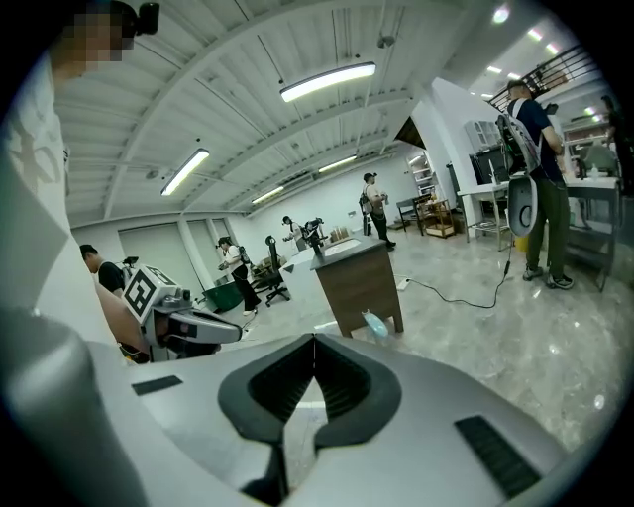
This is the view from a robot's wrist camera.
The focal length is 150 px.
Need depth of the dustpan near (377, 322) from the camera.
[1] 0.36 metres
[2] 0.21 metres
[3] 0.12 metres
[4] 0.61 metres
[1]
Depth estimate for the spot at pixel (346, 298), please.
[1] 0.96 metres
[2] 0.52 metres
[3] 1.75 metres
[1]
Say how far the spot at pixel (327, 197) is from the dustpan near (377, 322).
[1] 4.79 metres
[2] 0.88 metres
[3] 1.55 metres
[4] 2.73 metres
[1]
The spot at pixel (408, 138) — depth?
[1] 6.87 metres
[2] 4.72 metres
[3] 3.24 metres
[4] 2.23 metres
[3]
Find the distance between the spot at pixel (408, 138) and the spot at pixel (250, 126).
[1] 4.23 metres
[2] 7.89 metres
[1]
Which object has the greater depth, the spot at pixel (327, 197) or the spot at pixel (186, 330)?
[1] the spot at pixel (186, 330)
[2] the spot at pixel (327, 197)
[2]
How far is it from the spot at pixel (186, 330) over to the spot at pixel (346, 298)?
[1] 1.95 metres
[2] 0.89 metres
[2]
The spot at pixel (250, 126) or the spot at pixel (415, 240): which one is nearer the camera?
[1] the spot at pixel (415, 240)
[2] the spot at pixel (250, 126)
[2]
